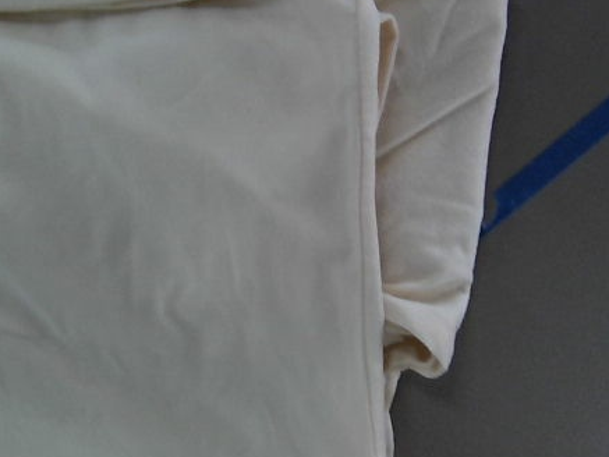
From the viewpoint of this photo, point (x=226, y=427) is 26 cm away.
The vector from point (x=201, y=258) to point (x=62, y=442) has a length of 11 cm.
The photo places point (x=62, y=442) at a depth of 28 cm.
The distance between the camera and point (x=467, y=414) comes out to 26 cm.
Relative to the camera, point (x=382, y=155) sits at a depth of 25 cm.
The photo places point (x=201, y=258) at a depth of 26 cm.
The range from the camera to point (x=59, y=36) is 26 cm.
